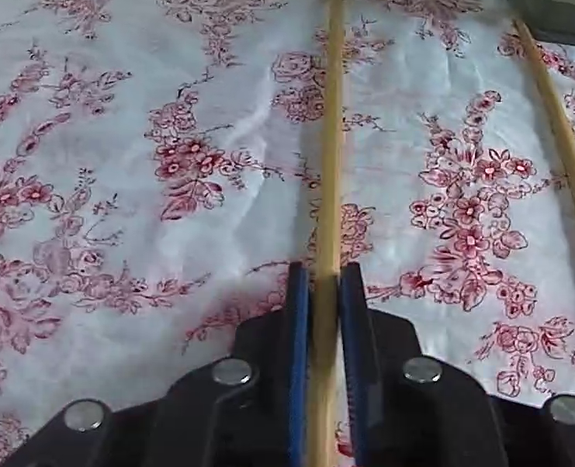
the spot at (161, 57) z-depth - 183 mm
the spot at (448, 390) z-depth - 71 mm
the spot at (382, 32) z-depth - 193 mm
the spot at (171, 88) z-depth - 174 mm
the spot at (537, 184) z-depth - 150 mm
